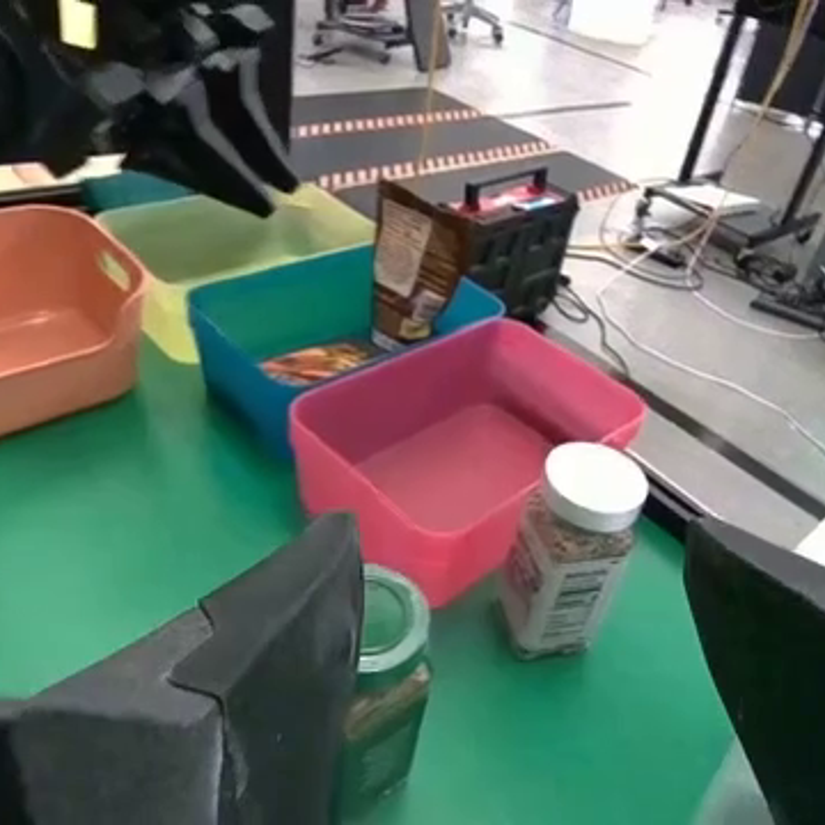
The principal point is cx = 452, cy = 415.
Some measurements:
position of the white-lidded jar wrt camera, x right, y down, z forward, units cm?
Answer:
[4.3, 7.2, 33.3]
